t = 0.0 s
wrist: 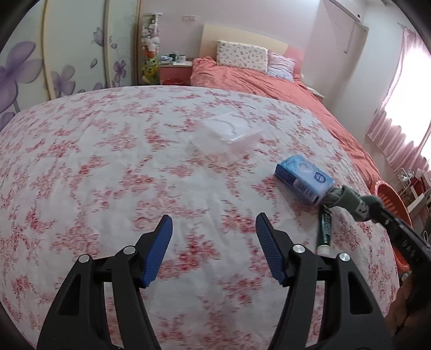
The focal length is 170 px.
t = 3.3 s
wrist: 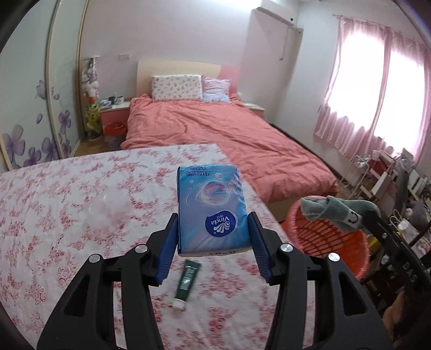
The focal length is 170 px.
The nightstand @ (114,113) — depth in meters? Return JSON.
{"result_m": 1.659}
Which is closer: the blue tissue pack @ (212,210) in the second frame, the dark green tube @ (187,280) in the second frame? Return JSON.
{"result": "blue tissue pack"}
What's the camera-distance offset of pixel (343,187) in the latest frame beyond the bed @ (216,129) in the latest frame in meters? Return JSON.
{"result_m": 0.470}
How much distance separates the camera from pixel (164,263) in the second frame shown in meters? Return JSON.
{"result_m": 0.072}
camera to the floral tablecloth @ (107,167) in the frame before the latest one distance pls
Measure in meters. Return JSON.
{"result_m": 0.179}
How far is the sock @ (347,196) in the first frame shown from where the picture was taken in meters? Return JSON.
{"result_m": 0.153}
